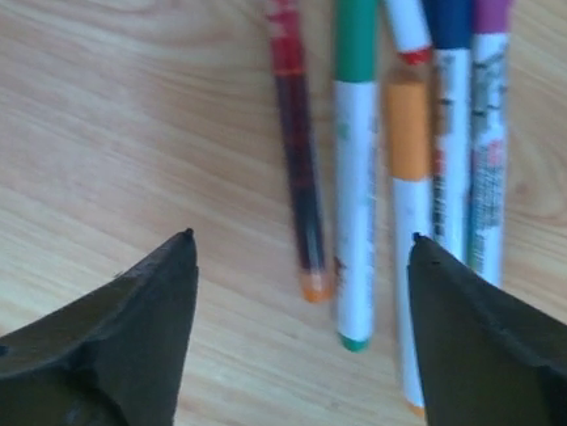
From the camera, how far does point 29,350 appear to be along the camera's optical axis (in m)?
0.08

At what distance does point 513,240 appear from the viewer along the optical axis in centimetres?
19.9

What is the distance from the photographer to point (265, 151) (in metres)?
0.18

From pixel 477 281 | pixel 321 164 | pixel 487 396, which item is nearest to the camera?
pixel 487 396

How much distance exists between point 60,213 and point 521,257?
0.519ft

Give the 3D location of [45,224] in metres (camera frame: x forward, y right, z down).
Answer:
(0.181, -0.075, 0.003)

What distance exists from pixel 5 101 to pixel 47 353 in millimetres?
115

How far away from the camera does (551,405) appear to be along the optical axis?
0.06 meters

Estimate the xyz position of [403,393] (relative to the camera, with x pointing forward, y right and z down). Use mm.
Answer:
(216, 46, 68)

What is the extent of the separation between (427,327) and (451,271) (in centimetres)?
1.5

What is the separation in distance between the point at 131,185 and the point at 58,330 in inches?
3.82

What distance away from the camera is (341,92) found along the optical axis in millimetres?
168

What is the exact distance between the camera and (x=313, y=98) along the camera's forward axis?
17.5 centimetres

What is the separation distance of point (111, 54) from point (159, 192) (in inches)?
1.73

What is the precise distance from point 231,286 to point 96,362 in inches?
4.66

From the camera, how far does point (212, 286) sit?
194 mm

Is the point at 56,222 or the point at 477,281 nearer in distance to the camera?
the point at 477,281

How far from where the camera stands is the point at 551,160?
19.0 centimetres

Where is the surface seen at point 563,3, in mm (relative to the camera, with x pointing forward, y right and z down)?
(171, 89, -66)

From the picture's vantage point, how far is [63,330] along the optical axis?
0.09 metres

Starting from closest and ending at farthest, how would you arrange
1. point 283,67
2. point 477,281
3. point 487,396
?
point 487,396 → point 477,281 → point 283,67

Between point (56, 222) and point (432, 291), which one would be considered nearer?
point (432, 291)

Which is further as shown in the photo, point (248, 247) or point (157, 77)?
point (248, 247)
